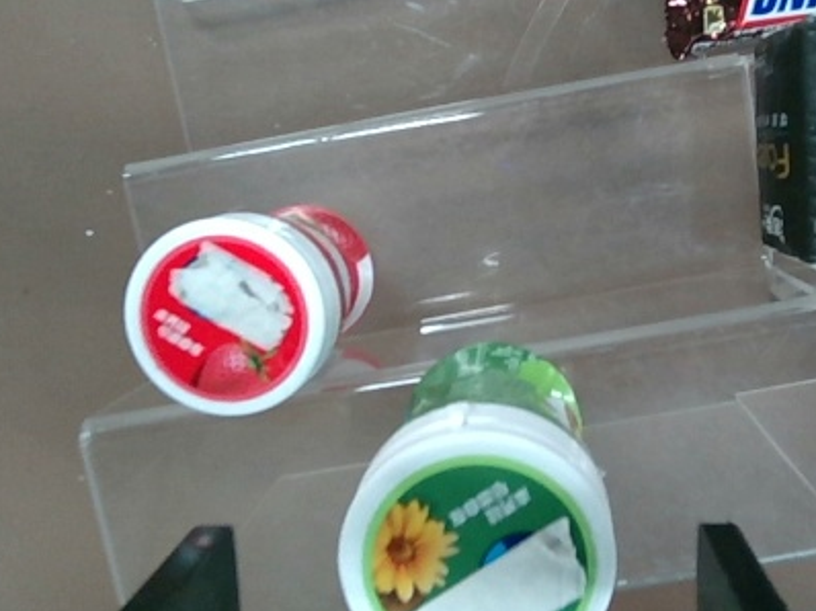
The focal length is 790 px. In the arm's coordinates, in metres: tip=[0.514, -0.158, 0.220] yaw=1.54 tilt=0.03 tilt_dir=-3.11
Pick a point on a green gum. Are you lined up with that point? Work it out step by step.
Green gum: pixel (476, 538)
Where the gripper would land: (470, 532)
Offset right in the image: about 0.002 m
Offset up in the image: about 0.000 m
Image right, in the arm's axes = (cos(yaw), sin(yaw)) = (cos(1.54), sin(1.54)) = (0.031, 1.000)
Image up, in the arm's axes = (-sin(yaw), cos(yaw)) = (-1.000, 0.031)
Move = offset right * image right + offset up * image up = 0.002 * (0.031, 1.000) + 0.000 * (-1.000, 0.031) = (0.000, 0.002) m
New position = tip + move = (0.514, -0.158) + (0.000, 0.002) = (0.514, -0.156) m
Distance to move = sqrt(0.000^2 + 0.002^2) = 0.002 m
Lined up (within 0.02 m)? 0.002 < 0.02, so yes
